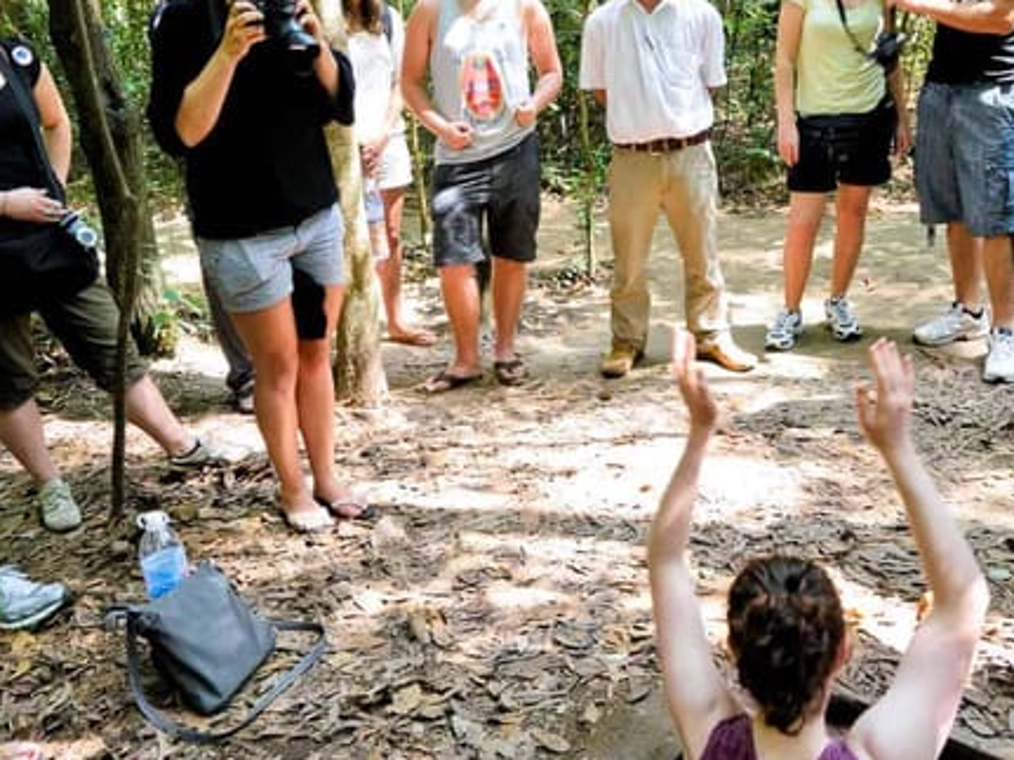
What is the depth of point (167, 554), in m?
2.966
